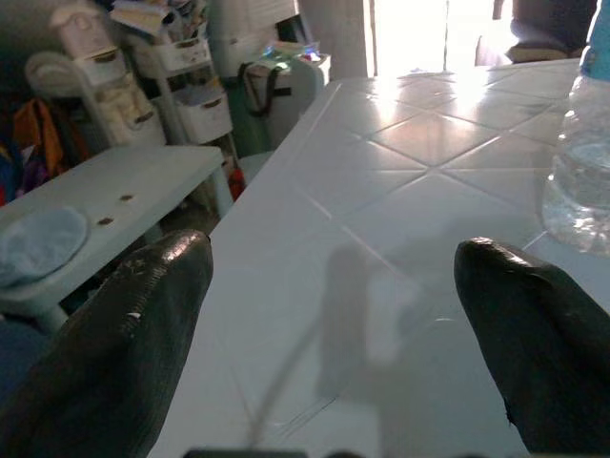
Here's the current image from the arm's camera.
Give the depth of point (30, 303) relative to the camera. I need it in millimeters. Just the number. 699
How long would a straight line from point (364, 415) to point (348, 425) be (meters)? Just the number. 0.008
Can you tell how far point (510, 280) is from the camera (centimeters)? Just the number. 7.7
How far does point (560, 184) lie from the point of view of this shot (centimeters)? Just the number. 20.9
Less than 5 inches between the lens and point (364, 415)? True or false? False.
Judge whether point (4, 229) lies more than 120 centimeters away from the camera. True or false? False.
